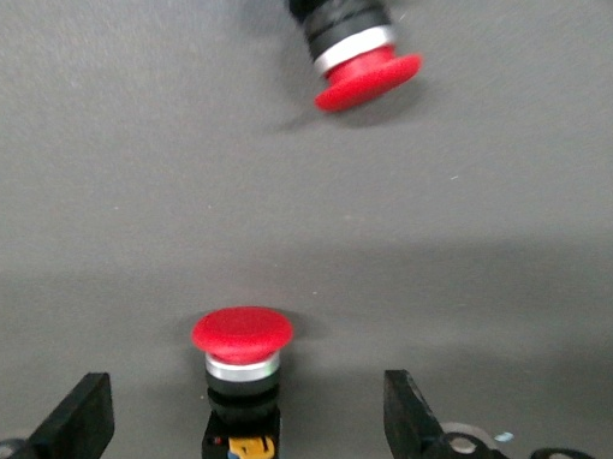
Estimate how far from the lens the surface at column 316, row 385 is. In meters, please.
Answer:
~0.207 meters
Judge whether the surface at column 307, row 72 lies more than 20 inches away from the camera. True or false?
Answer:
False
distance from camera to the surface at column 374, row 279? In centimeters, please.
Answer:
~19.8 centimeters
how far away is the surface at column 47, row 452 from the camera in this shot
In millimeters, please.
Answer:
~110 millimeters
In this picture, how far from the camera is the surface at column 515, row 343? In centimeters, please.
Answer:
~20.5 centimeters
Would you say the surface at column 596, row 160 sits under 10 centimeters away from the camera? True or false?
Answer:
False
